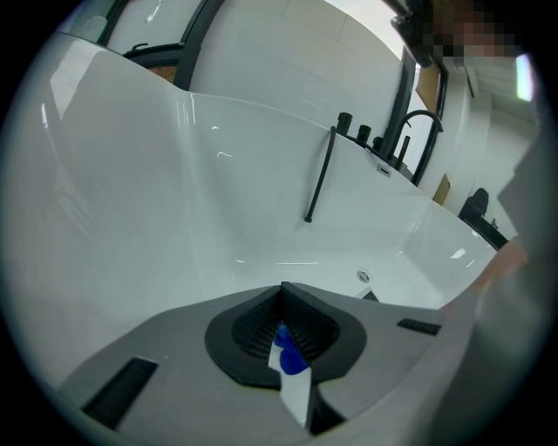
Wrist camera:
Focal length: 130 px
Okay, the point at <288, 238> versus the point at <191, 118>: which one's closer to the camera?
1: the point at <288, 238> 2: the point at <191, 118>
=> 2
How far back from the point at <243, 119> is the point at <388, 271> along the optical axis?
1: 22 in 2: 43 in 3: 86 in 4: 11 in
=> 4
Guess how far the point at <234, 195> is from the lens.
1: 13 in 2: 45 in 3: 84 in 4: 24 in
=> 1
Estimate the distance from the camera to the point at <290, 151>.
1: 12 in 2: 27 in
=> 1
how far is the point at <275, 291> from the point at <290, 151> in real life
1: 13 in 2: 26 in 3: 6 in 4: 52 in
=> 1
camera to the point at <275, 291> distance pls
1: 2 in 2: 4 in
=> 2
